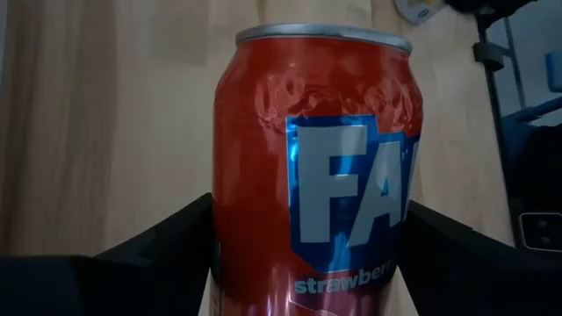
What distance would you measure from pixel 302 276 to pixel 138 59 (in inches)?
8.66

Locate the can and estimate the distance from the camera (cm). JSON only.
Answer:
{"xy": [317, 167], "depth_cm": 6.8}

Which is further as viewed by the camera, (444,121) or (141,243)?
(444,121)

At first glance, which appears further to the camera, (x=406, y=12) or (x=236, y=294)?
(x=406, y=12)

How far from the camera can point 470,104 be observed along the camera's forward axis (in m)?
0.381

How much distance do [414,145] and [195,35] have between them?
22.6cm

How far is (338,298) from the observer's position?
0.240ft

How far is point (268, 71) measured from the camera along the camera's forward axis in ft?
0.228

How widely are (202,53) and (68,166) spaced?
13.3cm

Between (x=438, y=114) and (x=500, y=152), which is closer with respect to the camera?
(x=438, y=114)

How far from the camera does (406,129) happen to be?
0.240 ft

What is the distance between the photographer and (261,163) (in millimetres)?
71

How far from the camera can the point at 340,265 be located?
0.237 feet

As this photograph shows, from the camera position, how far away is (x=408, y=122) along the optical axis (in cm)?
7.3

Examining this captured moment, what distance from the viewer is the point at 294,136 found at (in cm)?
6.8

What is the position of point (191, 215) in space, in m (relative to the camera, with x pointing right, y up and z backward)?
(-0.026, -0.016, -0.082)

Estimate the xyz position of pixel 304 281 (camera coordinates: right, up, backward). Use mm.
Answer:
(5, -31, -72)

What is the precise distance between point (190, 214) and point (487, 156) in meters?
0.419
